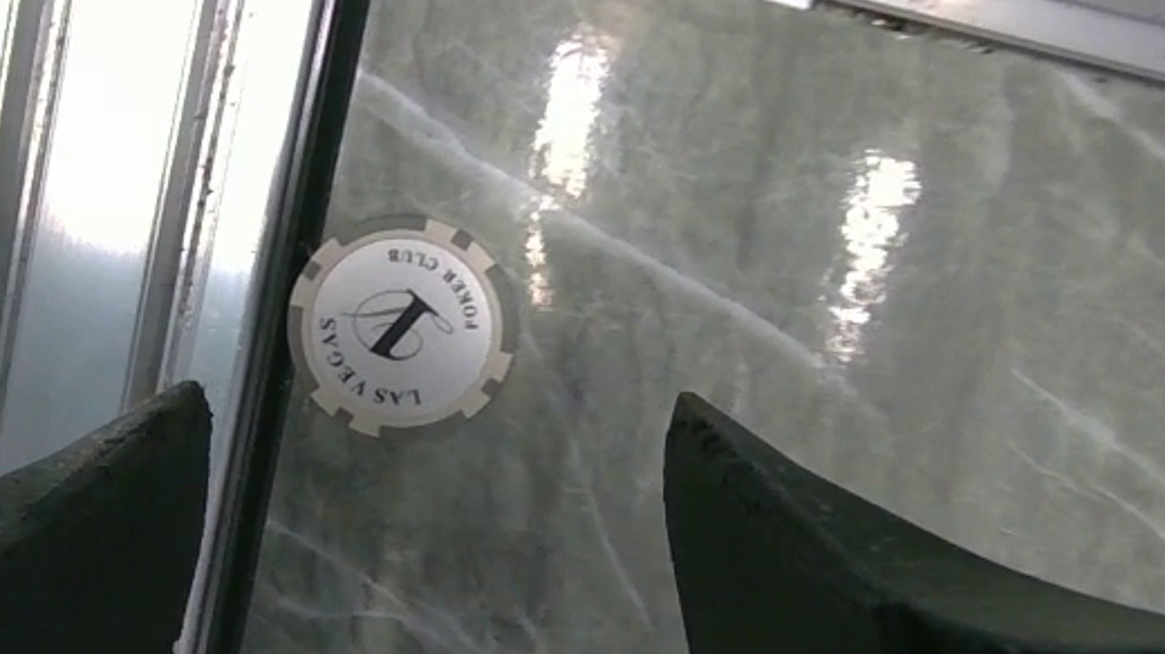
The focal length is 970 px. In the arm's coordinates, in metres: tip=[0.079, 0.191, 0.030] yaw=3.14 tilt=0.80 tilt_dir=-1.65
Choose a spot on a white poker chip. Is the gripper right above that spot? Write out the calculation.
White poker chip: pixel (404, 332)
Going straight down, the gripper lands at: (432, 377)
Offset right in the image ≈ -0.005 m
Offset up in the image ≈ 0.008 m
Image right, in the arm's axes = (cos(yaw), sin(yaw)) = (cos(3.14), sin(3.14)) = (-1.000, 0.002)
Image up, in the arm's axes = (-sin(yaw), cos(yaw)) = (-0.002, -1.000)
Move = offset right × image right + offset up × image up = -0.005 × (-1.000, 0.002) + 0.008 × (-0.002, -1.000) = (0.005, -0.008) m
Goal = tip + move = (0.079, 0.191) + (0.005, -0.008) = (0.084, 0.183) m
Distance to move = √(0.005² + (-0.008)²) = 0.009 m
Lined up (within 0.02 m)? 0.009 < 0.02, so yes
